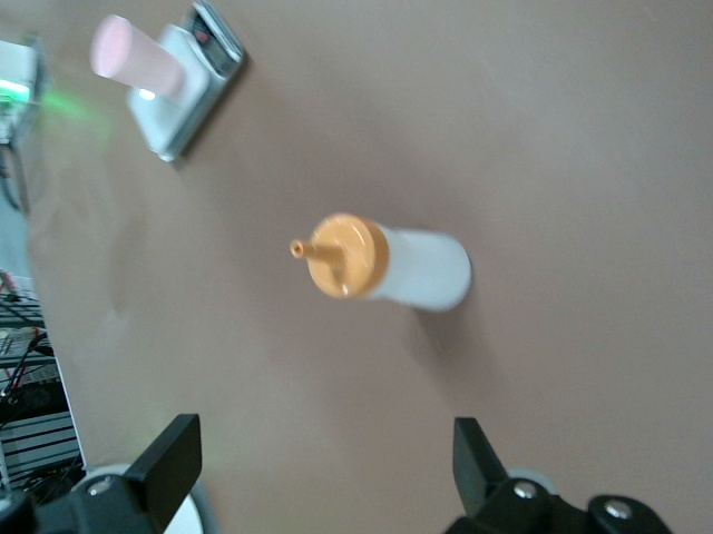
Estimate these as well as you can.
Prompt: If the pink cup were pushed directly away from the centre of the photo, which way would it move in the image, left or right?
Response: left

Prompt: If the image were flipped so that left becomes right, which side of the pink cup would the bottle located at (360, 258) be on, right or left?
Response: left

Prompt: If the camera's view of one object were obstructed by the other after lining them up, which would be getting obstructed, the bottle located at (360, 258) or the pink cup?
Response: the pink cup

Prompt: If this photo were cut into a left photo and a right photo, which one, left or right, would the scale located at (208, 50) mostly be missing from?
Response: right

